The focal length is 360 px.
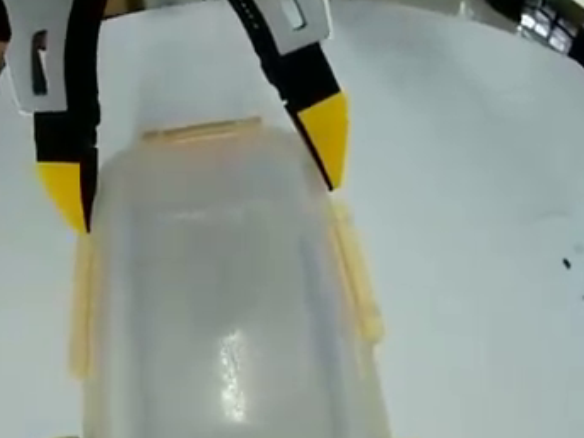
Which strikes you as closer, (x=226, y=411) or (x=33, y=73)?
(x=33, y=73)

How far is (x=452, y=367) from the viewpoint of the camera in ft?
0.617

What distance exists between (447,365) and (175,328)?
0.157 metres

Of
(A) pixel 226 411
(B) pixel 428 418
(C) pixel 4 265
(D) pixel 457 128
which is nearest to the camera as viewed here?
(A) pixel 226 411

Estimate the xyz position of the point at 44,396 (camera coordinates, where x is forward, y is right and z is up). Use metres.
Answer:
(0.152, -0.140, -0.098)

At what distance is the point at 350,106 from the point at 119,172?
213 millimetres

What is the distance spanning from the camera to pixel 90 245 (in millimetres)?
160

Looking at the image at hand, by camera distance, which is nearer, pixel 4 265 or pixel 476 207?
pixel 4 265

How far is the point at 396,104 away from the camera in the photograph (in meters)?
0.330

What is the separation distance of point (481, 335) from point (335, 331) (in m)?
0.110

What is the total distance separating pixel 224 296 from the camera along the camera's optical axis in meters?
0.176

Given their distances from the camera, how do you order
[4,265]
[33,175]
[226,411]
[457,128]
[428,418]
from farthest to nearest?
1. [457,128]
2. [33,175]
3. [4,265]
4. [428,418]
5. [226,411]

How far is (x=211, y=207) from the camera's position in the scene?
20.1cm

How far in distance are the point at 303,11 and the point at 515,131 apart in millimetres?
338

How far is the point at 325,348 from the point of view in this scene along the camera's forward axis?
6.40 inches

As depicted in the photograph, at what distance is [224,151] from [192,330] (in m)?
0.105

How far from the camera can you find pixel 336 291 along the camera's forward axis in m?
0.179

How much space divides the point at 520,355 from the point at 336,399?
145mm

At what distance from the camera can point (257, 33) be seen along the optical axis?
0.120 m

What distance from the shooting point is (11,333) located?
0.170 m

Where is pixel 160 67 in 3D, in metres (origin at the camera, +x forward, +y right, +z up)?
(0.347, -0.131, 0.170)

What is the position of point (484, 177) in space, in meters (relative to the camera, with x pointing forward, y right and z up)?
(0.287, 0.171, 0.044)

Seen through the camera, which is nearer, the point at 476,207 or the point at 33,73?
the point at 33,73
